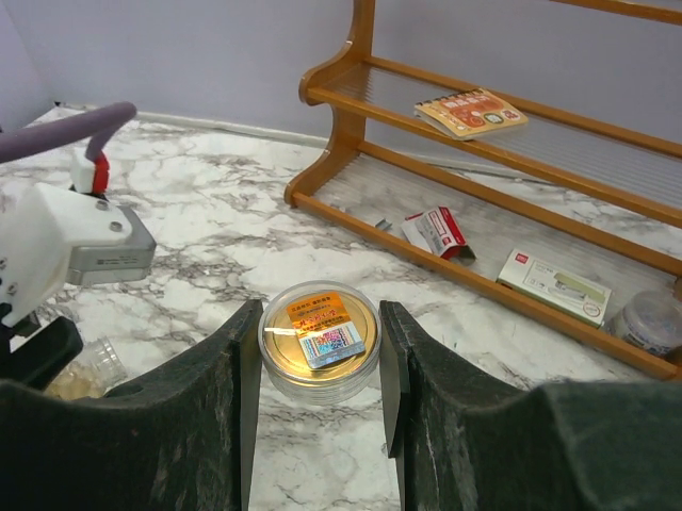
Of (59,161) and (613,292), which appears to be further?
(59,161)

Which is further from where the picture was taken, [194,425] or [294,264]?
[294,264]

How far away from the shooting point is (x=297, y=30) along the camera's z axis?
2.030 feet

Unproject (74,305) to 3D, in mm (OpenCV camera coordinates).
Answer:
(-301, 53, 465)

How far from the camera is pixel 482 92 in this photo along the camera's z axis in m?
0.495

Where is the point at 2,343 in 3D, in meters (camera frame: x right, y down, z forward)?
(-0.159, 0.040, 0.194)

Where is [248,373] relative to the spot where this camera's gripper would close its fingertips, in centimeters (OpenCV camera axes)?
(-1.9, 1.4, -3.4)

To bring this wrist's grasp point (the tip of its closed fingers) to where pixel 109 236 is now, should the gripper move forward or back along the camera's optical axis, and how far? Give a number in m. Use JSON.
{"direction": "forward", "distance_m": 0.054}

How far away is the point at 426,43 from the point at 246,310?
22.60 inches

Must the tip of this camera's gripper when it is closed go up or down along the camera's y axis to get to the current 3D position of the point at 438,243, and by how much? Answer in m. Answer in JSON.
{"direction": "up", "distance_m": 0.035}

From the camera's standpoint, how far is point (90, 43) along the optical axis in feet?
2.341

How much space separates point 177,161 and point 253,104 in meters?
0.166

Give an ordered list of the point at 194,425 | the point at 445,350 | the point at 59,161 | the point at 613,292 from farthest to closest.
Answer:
1. the point at 59,161
2. the point at 613,292
3. the point at 445,350
4. the point at 194,425

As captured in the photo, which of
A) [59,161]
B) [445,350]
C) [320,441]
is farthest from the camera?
[59,161]

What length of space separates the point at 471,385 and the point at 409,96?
0.492m

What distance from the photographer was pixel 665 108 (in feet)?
1.849

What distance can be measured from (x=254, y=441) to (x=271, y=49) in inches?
25.61

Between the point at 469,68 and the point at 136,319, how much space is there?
0.545 meters

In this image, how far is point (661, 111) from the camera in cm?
56.8

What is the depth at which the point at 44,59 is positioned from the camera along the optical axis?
757 mm

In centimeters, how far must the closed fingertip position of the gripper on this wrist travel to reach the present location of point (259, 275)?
36.6

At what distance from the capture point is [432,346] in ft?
0.327

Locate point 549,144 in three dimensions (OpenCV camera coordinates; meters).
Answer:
(0.222, -0.122, 0.448)

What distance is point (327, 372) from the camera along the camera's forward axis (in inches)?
4.92

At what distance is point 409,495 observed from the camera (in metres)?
0.094

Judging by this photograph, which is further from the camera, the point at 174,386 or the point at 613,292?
the point at 613,292

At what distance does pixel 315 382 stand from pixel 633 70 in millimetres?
636
